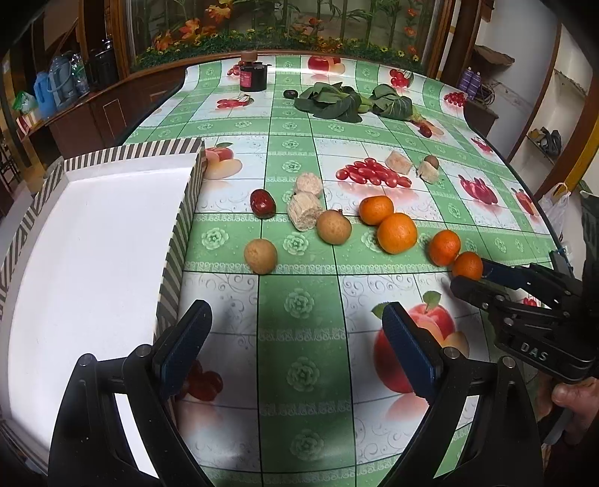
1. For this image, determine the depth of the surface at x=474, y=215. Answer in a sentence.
Seen from the camera, the surface at x=474, y=215 lies at a depth of 23.4 centimetres.
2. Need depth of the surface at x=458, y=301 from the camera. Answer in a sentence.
Relative to the camera, the surface at x=458, y=301 sits at a depth of 16.3 centimetres.
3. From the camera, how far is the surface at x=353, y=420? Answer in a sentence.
From the lens, the surface at x=353, y=420 is about 11.2 centimetres away.
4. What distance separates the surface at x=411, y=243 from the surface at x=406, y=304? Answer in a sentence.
The 3D distance between the surface at x=411, y=243 and the surface at x=406, y=304 comes to 4.9 centimetres.
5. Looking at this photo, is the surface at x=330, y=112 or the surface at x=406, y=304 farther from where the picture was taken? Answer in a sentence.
Of the surface at x=330, y=112 and the surface at x=406, y=304, the one farther from the camera is the surface at x=330, y=112.
